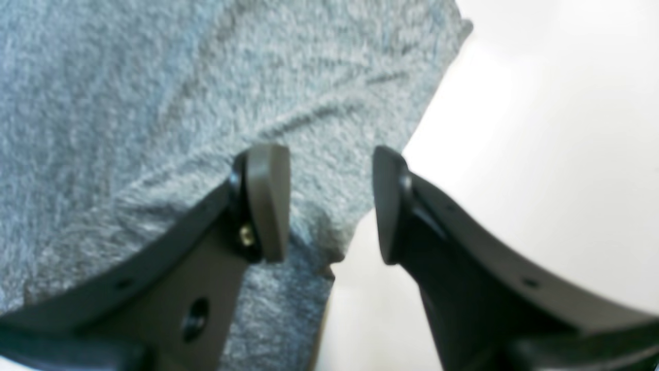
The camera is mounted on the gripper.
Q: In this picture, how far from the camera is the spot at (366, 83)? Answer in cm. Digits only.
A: 18.3
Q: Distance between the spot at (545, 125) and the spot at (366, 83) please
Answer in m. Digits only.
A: 0.137
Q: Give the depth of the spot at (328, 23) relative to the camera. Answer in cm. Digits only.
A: 18.2
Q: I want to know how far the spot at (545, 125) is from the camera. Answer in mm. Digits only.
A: 204
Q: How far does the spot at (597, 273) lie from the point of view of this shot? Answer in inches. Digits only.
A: 7.8
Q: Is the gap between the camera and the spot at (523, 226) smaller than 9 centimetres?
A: no
